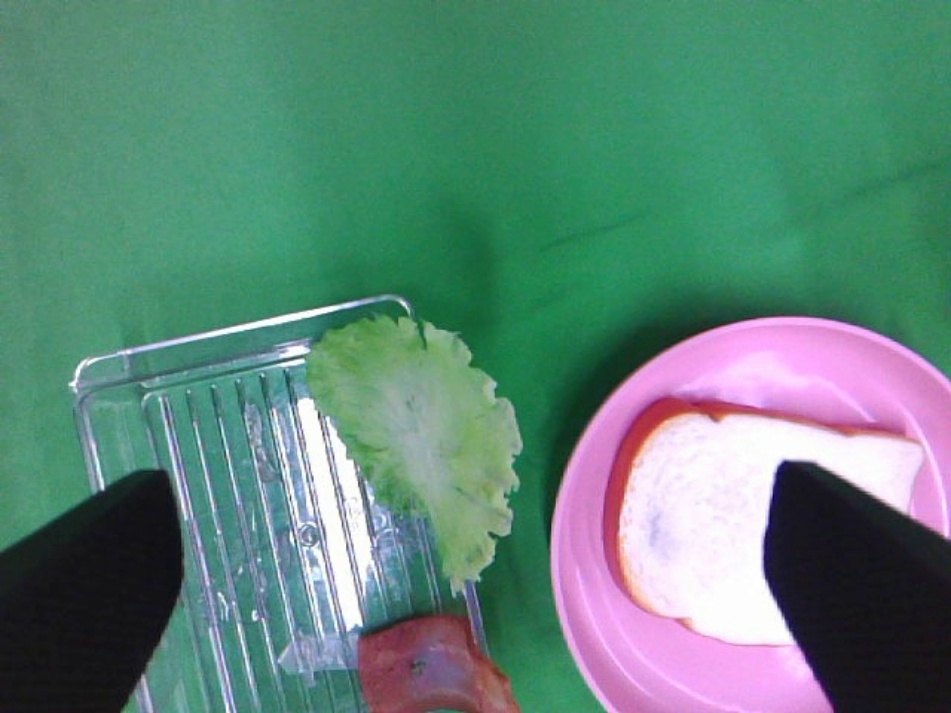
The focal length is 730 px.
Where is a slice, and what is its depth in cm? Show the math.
Pixel: (694, 464)
Endpoints: (735, 642), (776, 413)
Size in the image = √((776 - 735)² + (642 - 413)²) = 233 px
Real size ≈ 10.0 cm
Depth = focal length × real size / size in the image = 730 × 10.0 / 233 = 31.3 cm
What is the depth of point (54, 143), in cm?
32.6
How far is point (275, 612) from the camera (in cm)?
33.1
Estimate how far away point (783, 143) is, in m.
0.35
